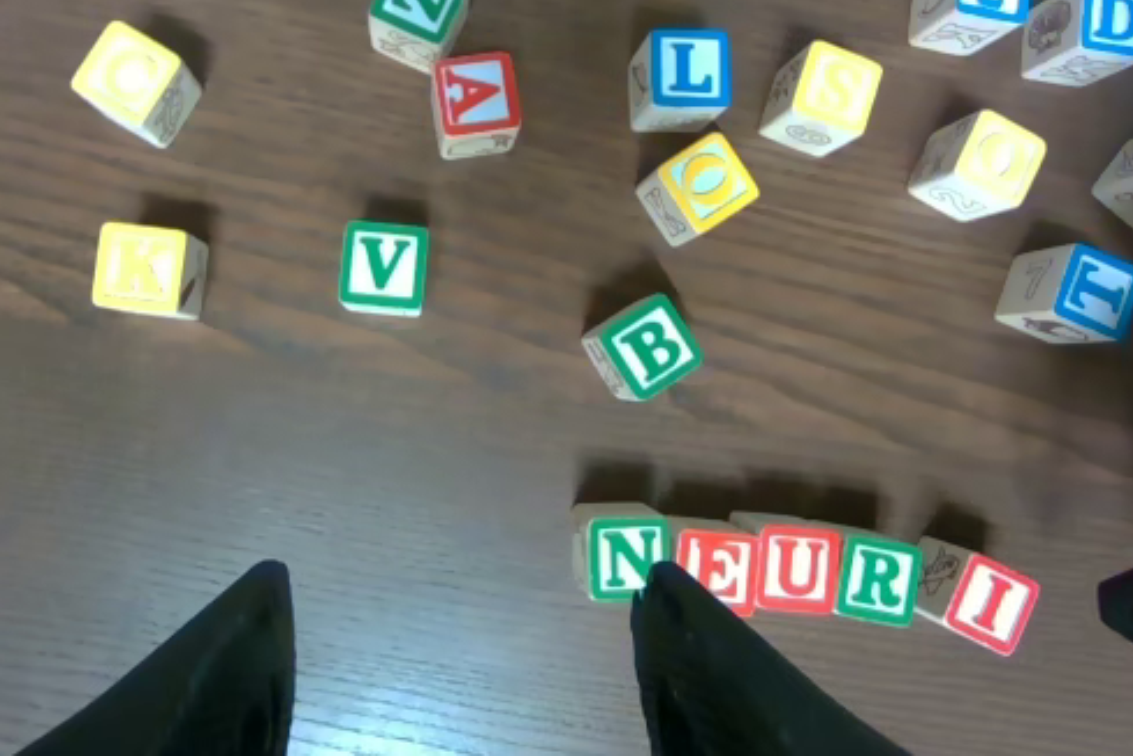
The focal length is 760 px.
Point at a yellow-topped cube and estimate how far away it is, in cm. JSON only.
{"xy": [133, 80], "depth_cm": 26.8}
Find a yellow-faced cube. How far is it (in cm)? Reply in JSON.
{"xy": [816, 114], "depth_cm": 28.4}
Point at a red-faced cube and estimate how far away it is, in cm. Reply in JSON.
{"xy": [478, 98], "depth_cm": 27.5}
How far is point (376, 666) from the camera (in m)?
0.292
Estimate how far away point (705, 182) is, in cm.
27.9
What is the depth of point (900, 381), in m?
0.312
